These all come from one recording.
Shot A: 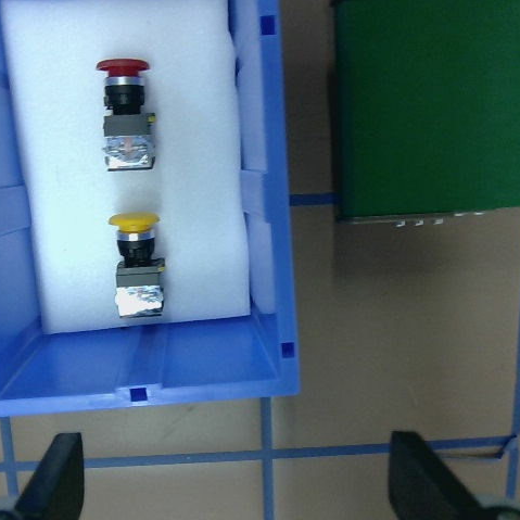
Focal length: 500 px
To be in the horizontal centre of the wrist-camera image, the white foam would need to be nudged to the right.
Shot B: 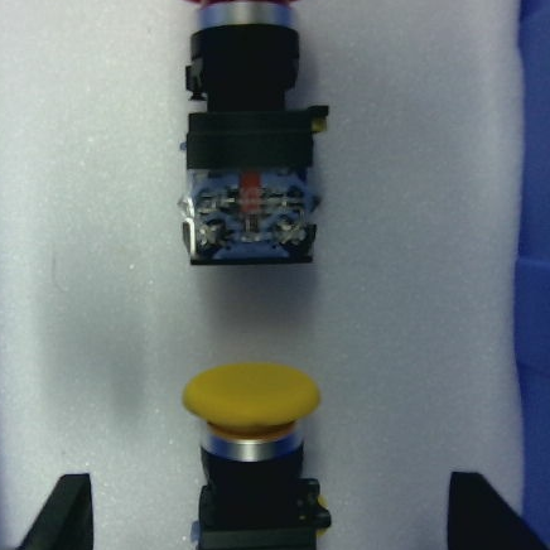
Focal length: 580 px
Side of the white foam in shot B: left.
